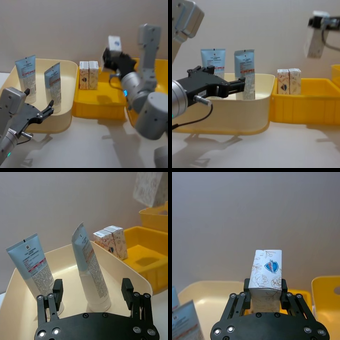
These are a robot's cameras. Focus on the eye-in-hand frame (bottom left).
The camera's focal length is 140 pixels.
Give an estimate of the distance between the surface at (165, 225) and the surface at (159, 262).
about 6.6 in
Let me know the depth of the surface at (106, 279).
about 15.1 in
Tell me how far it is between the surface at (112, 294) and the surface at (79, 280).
about 4.7 in
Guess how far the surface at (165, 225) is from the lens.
about 15.1 in
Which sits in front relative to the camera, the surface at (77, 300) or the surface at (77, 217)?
the surface at (77, 300)
